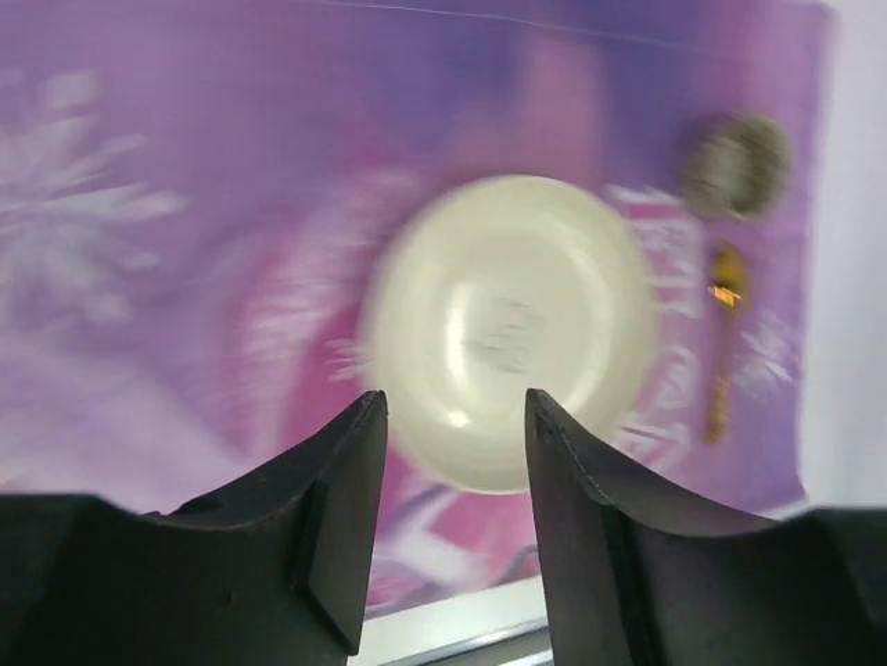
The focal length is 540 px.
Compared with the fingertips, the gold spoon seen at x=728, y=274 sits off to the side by 20.7 cm to the right.
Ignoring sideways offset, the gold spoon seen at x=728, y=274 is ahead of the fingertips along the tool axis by 21.8 cm.
